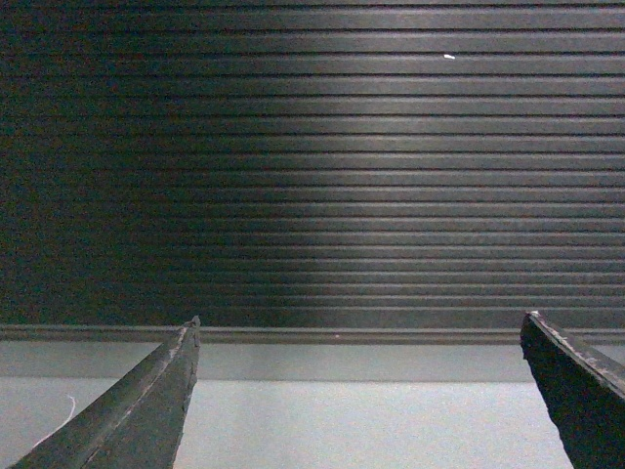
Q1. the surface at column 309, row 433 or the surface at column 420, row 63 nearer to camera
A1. the surface at column 420, row 63

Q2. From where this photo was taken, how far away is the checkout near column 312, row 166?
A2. about 482 mm

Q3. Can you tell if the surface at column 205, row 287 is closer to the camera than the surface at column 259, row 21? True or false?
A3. false

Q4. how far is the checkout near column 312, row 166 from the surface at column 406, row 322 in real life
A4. about 296 mm

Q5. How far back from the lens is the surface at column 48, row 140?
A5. about 470 mm

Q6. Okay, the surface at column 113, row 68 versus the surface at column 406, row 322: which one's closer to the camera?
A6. the surface at column 113, row 68

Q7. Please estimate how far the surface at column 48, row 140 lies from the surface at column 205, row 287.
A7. about 271 mm

